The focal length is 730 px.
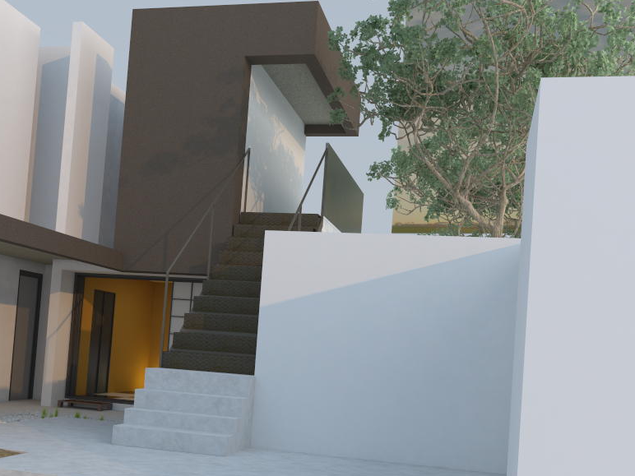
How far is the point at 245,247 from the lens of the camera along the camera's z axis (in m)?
9.62

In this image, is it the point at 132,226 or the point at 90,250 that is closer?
the point at 90,250

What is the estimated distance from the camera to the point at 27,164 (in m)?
11.3

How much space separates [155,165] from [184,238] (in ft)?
3.77

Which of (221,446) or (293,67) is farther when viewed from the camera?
(293,67)

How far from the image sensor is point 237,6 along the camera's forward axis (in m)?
10.5

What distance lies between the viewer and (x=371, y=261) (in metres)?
7.29

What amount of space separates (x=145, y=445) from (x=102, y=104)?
6.88 m

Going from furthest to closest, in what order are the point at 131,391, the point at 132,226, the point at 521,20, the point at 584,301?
the point at 131,391, the point at 132,226, the point at 521,20, the point at 584,301

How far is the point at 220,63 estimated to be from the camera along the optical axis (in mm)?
10393

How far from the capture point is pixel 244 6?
34.3 feet

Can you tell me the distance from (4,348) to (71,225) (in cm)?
210

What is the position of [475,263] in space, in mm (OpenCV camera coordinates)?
(1524, 251, 7067)

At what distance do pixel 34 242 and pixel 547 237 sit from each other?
665 cm

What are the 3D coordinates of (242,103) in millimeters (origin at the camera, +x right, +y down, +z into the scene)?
(-1038, -1827, 10271)

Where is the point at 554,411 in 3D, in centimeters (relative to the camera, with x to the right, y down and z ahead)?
(97, 71, 292)

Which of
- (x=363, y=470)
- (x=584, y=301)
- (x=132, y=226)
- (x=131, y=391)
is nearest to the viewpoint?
(x=584, y=301)

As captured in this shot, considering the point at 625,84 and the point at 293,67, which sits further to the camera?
the point at 293,67

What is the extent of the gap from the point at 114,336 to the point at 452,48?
7449mm

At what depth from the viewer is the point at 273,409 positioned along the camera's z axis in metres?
7.25

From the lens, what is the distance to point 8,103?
10.9 meters

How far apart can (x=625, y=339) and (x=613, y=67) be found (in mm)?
5527

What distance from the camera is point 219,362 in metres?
7.65
